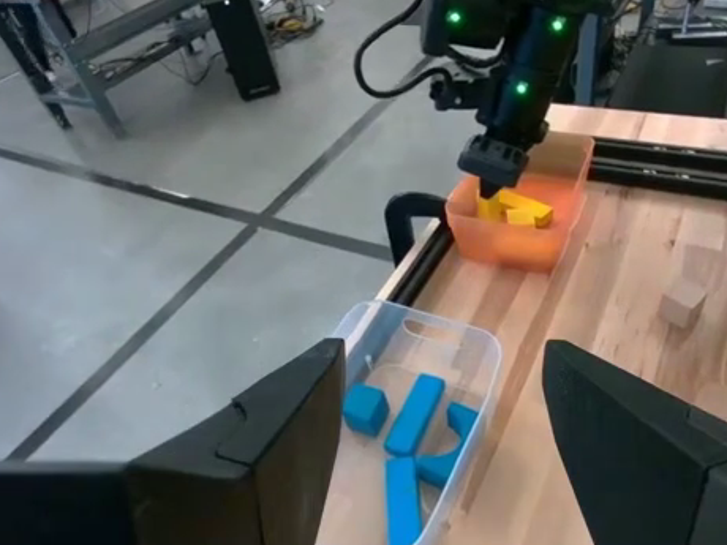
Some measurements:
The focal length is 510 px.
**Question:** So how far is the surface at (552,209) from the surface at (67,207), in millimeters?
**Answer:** 2952 mm.

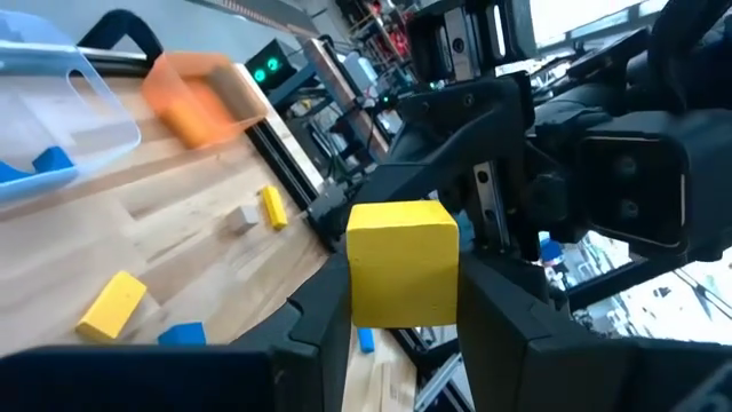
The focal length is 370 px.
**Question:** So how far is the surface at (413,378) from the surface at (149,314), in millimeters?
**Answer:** 563 mm.

